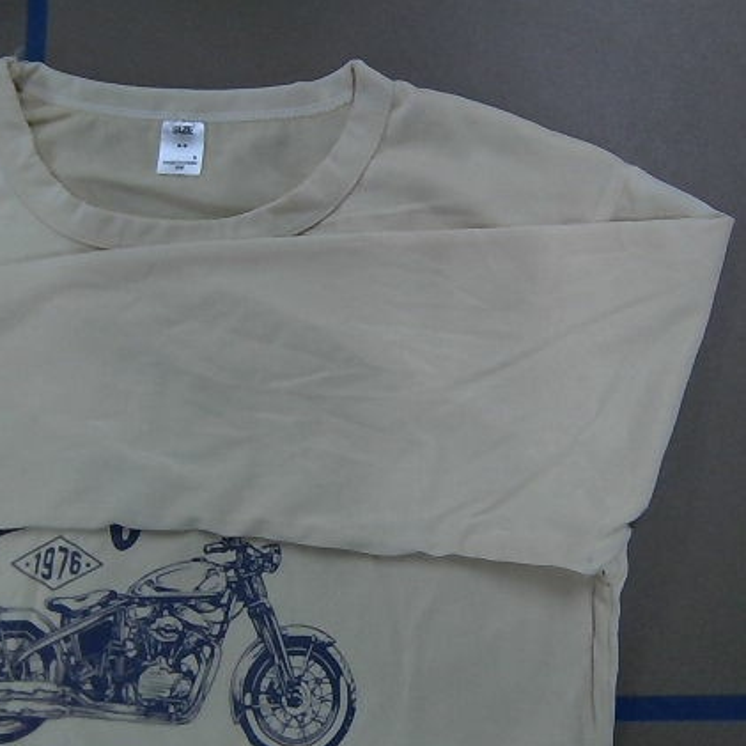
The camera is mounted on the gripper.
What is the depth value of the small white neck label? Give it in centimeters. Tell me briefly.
Close to 38.0 cm.

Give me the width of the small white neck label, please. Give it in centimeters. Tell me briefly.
Something like 2.0 cm.

